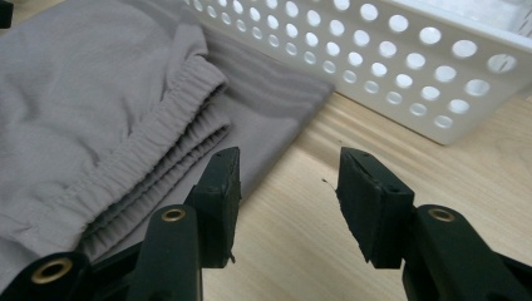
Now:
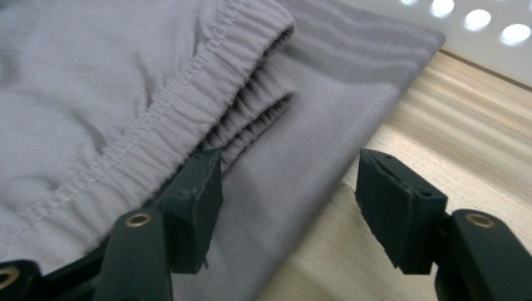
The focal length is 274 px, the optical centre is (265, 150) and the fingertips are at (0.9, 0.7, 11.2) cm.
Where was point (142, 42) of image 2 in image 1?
[127, 88]
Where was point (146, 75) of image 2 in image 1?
[128, 113]
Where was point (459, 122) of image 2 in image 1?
[345, 143]
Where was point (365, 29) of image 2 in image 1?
[284, 79]
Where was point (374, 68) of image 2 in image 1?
[286, 107]
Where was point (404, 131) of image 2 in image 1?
[307, 150]
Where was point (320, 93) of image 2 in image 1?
[250, 124]
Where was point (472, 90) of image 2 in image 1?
[357, 122]
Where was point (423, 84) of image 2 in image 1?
[323, 116]
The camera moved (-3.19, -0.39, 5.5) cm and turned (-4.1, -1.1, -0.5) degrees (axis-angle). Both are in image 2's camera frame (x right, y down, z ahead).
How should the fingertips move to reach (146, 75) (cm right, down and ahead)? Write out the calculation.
In image 1: (128, 113)
Lens distortion: small
Without the rotation = (128, 113) rotated by (4.1, 1.1, 0.5) degrees = (133, 92)
Disparity in y = 92 - 75 = 17 px
Pixels from centre = 92 - 150 = -58 px
Depth = (focal length · move down - pixels from centre · move ahead) / disparity = (274 · (-0.39) - (-58) · 5.5) / 17 = (-106.86 - (-319)) / 17 = 212.14 / 17 = 12.5 cm
Right of the camera = (x - centre x) · depth / focal length = (146 - 265) · 12.5 / 274 = -5.4 cm
Down from the camera = (y - centre y) · depth / focal length = (75 - 150) · 12.5 / 274 = -3.4 cm
From the fingertips = (right, down, depth) - fingertips = (-5.4, -3.4, 12.5) - (0.9, 0.7, 11.2) = (-6.3, -4.1, 1.3) cm
If I closed now, would that point be between the fingertips? no
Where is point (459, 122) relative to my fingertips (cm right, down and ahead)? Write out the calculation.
In image 1: (345, 143)
Lens distortion: small
Without the rotation = (345, 143) rotated by (4.1, 1.1, 0.5) degrees = (351, 124)
Disparity in x = 351 - 459 = -108 px
Pixels from centre = 351 - 265 = 86 px
Depth = (focal length · move right - pixels from centre · move ahead) / disparity = (274 · (-3.19) - 86 · 5.5) / (-108) = (-874.06 - 473) / (-108) = -1347.06 / (-108) = 12.5 cm
Right of the camera ≈ 9.0 cm
Down from the camera ≈ -1.3 cm
From the fingertips = (right, down, depth) - fingertips = (9.0, -1.3, 12.5) - (0.9, 0.7, 11.2) = (8.1, -2.0, 1.3) cm
If I closed now, would that point be between the fingertips? no
